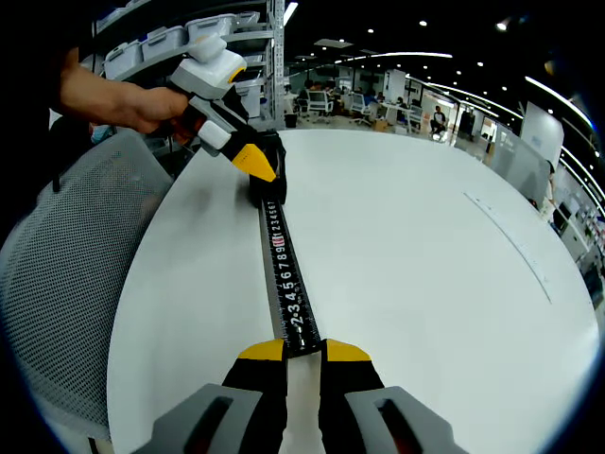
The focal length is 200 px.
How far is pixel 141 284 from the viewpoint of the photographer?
15.5 centimetres

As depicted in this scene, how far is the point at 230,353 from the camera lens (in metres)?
0.121

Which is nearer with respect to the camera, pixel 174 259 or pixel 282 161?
pixel 174 259

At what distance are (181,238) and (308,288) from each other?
163mm

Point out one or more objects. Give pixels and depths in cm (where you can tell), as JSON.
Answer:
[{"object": "blade", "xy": [285, 301], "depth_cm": 13.3}, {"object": "mesh chair", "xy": [71, 285]}, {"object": "case", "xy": [275, 193], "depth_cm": 24.0}]

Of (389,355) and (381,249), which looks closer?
(389,355)

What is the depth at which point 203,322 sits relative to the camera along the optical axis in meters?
0.136

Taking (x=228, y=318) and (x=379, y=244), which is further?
(x=379, y=244)

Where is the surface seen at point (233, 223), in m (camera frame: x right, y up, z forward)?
(-0.087, 0.020, 0.226)

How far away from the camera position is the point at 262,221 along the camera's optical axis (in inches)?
8.48

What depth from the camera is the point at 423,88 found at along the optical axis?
11.452 ft

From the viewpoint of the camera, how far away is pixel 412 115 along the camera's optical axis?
12.506ft

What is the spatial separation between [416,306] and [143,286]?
0.266 m

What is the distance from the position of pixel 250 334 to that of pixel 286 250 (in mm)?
77

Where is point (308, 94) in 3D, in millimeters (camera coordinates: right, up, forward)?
(48, 3623, 3982)

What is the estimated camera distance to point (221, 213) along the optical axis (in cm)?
24.1

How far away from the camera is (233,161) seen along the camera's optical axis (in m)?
0.194

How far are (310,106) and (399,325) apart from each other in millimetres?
5165
